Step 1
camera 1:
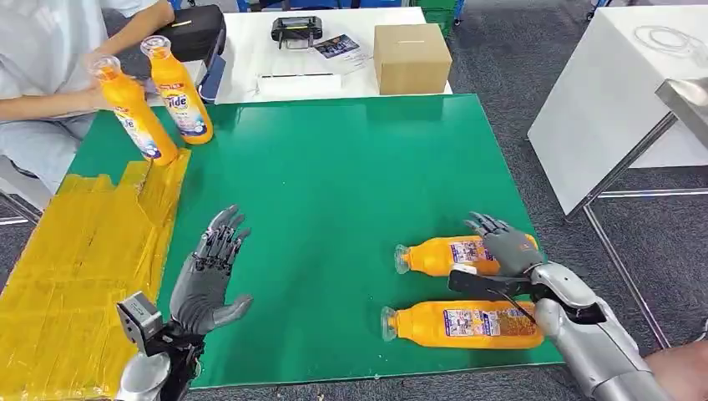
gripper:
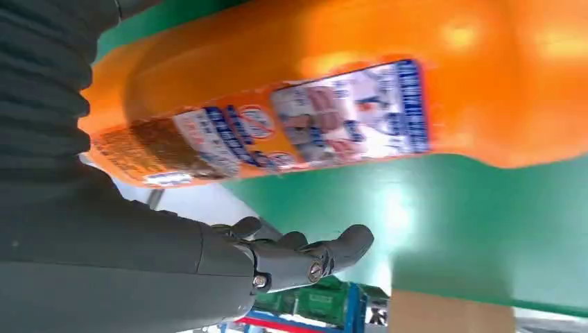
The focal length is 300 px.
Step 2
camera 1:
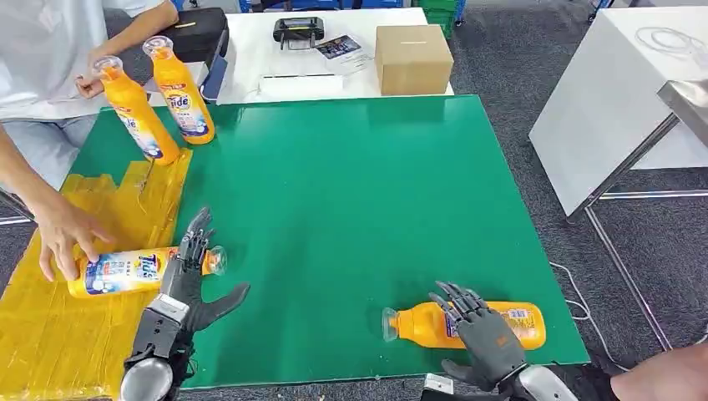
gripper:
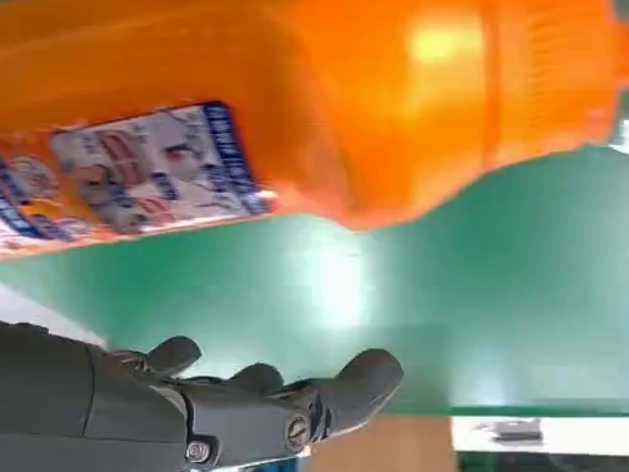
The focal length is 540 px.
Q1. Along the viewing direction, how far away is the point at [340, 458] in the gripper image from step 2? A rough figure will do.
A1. 0.81 m

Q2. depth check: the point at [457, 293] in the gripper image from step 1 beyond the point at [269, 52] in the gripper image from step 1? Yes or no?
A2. Yes

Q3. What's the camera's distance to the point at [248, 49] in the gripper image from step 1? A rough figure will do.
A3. 0.11 m

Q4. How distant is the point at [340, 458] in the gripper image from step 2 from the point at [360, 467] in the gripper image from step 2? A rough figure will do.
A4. 0.03 m

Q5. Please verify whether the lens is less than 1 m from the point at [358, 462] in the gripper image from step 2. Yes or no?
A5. Yes

